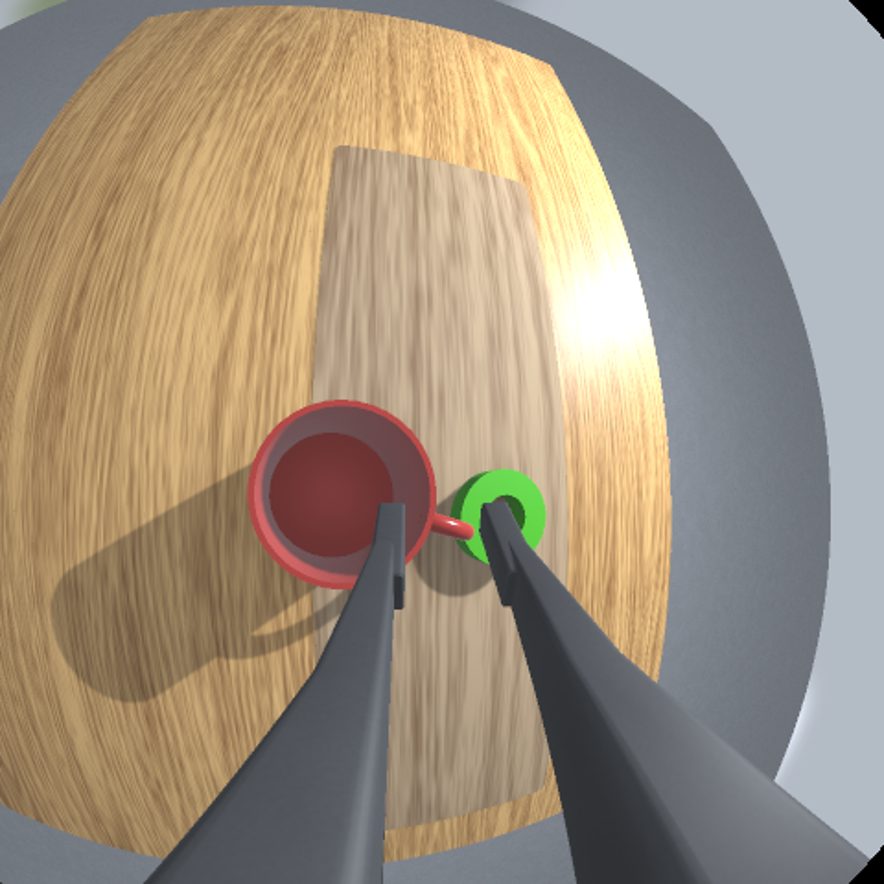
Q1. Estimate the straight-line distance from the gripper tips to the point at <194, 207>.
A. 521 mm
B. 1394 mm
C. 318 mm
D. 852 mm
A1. C

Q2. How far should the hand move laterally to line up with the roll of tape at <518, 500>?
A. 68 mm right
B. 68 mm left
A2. A

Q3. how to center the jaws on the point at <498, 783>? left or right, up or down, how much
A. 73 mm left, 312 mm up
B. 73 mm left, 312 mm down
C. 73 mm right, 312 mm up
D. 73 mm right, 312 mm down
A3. D

